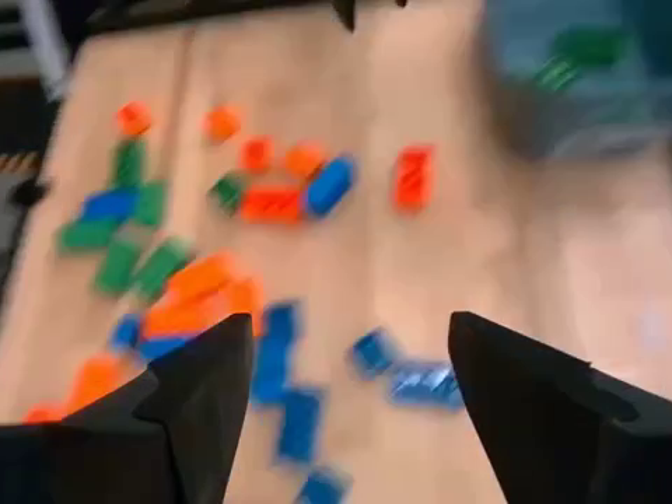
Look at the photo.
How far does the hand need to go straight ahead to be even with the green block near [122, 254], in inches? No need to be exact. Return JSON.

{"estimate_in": 14}

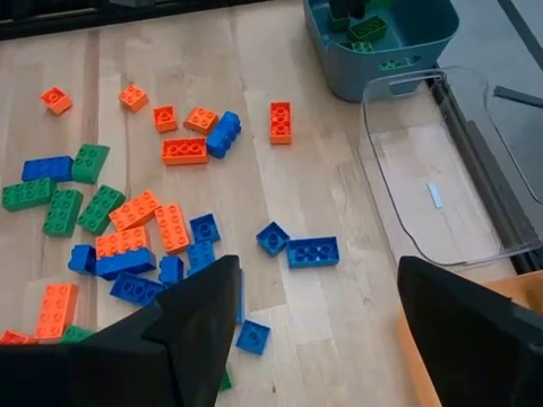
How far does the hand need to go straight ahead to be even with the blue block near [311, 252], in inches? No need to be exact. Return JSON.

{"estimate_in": 13}

